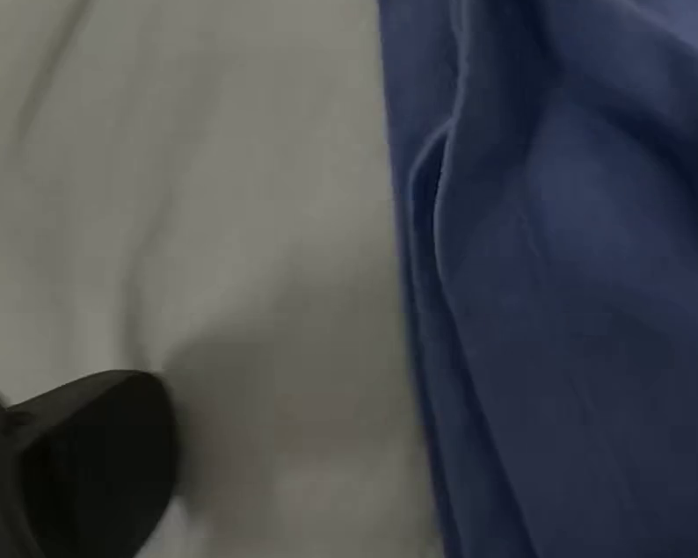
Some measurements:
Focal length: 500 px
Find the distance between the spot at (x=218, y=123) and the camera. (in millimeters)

105 millimeters

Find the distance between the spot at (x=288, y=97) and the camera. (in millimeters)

102 millimeters

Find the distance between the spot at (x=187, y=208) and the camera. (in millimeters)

105 millimeters

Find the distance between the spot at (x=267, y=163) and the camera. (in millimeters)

102 millimeters

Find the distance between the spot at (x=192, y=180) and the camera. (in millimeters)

105 millimeters

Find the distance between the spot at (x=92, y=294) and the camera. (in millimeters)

108 millimeters

